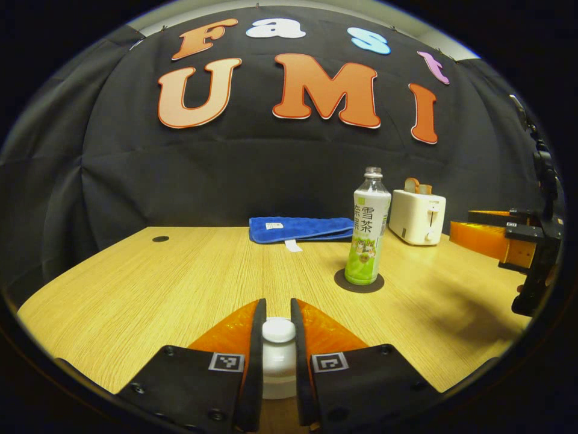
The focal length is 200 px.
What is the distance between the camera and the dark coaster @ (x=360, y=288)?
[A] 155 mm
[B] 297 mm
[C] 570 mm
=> [B] 297 mm
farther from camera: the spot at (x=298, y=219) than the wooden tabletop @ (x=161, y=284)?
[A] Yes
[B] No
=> [A] Yes
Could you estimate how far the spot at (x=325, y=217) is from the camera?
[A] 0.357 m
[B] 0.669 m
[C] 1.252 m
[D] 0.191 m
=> [B] 0.669 m
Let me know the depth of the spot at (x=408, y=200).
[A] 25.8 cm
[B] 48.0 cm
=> [B] 48.0 cm
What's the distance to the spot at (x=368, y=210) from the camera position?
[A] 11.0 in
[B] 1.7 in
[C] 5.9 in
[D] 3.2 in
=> [A] 11.0 in
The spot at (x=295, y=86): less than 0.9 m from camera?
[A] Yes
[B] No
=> [A] Yes
